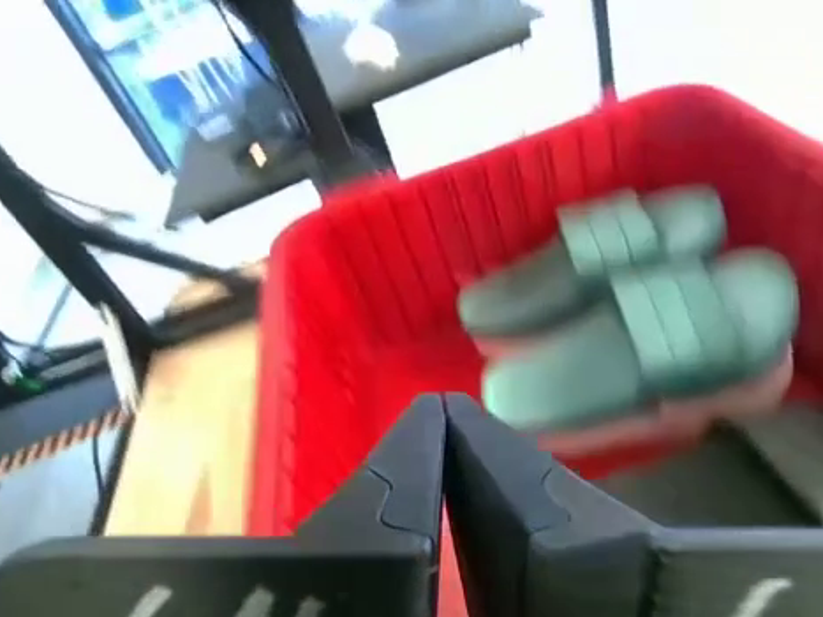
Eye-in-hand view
Input: Determine whether the green strap at (670, 302) is narrower than 10 cm. (Y/N)
Output: Y
Input: Could you tell me how far apart the green strap at (670, 302) and the green slide at (622, 231) really are? Tell me briefly.
Output: Roughly 11.1 cm in a straight line.
Input: Which is closer to the camera if you compare the green slide at (622, 231) and the green strap at (670, 302)? Tell me briefly.
Output: The green strap is closer to the camera.
